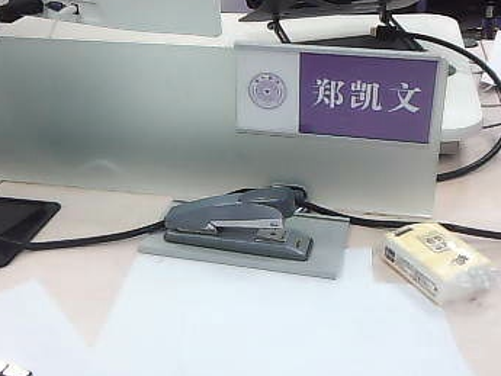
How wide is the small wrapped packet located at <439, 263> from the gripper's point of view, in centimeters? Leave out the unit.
5

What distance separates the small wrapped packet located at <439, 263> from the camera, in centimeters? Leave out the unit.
53

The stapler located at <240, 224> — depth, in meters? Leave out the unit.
0.58

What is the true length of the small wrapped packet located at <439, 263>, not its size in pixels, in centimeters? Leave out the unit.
8

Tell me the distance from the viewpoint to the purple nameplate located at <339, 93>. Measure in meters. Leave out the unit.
0.59

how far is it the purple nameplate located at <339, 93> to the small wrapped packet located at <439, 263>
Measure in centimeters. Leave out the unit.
17

